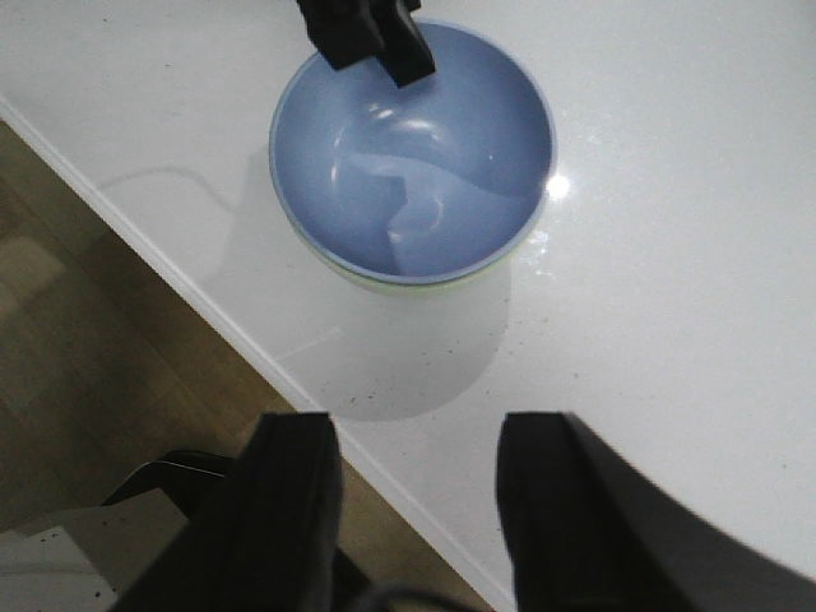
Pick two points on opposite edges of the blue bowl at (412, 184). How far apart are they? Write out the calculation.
Actual span ≈ 13.3 cm
Opposite edges: (281, 198), (548, 117)
Span in the image = √((548 - 281)² + (198 - 117)²) = 279 px
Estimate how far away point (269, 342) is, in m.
0.338
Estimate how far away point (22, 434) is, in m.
1.190
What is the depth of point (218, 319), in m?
0.345
